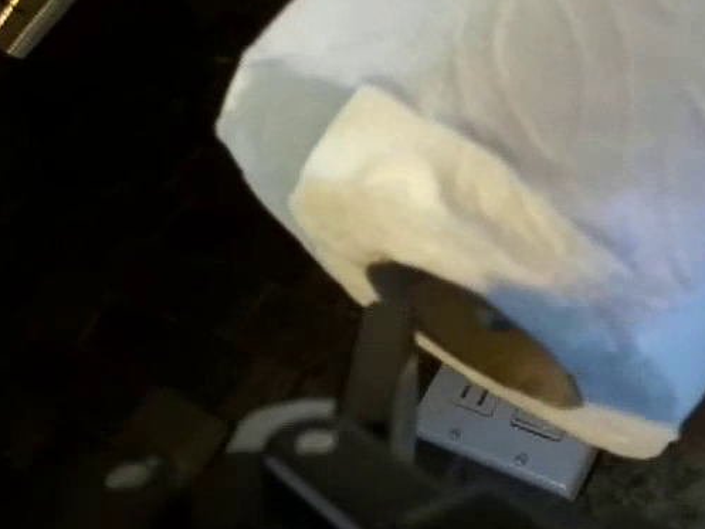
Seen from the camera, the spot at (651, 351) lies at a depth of 0.14 meters.
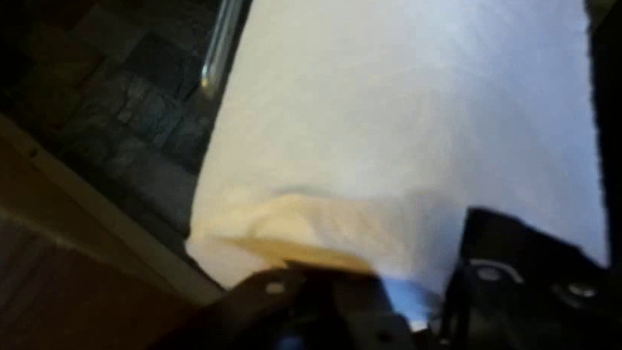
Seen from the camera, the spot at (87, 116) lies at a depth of 0.58 meters.
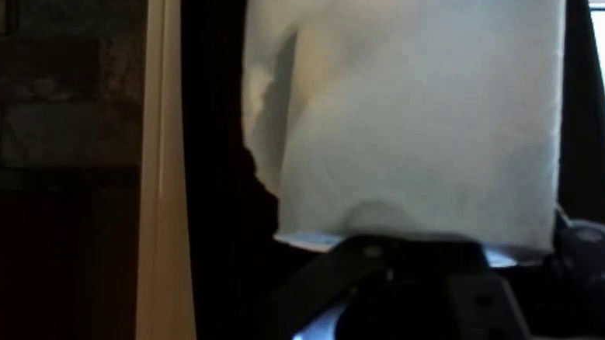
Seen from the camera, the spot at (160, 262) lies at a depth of 0.43 meters.
